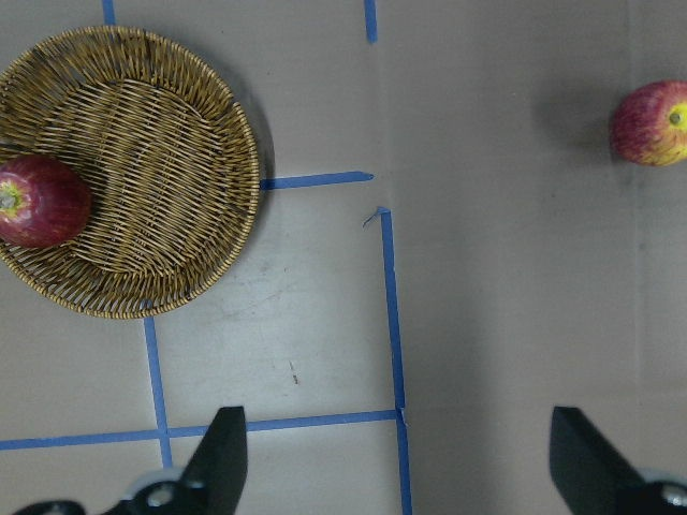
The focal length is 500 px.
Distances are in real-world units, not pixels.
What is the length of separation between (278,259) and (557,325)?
28.1 cm

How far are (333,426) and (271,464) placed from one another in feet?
0.248

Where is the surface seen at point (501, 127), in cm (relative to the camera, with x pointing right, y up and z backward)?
(13.9, 12.2, -46.6)

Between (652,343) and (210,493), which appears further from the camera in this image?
(652,343)

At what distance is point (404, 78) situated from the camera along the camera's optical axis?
0.459 metres

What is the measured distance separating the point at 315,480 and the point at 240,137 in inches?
13.65

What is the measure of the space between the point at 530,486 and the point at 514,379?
0.390ft

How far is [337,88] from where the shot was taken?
46.0 centimetres

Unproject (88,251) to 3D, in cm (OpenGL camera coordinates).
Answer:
(-24.9, 0.6, -47.1)

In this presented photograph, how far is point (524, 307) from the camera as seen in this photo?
49.0cm

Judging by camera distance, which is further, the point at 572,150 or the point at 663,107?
the point at 572,150

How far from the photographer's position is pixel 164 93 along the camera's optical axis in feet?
1.492

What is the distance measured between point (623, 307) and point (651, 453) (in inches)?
6.30

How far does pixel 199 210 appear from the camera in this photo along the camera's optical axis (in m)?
0.469

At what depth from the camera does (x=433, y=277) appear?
0.485m

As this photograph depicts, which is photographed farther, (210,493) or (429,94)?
(429,94)

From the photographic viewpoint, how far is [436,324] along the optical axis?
49.2 cm

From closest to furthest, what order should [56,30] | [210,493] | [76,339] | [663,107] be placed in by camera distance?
1. [210,493]
2. [663,107]
3. [56,30]
4. [76,339]

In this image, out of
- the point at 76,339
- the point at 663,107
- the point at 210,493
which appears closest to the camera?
the point at 210,493

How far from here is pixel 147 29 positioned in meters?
0.452

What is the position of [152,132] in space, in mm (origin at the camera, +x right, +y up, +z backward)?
(-183, 115, -460)

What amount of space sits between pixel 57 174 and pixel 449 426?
427 mm

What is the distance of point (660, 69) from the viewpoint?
0.460m
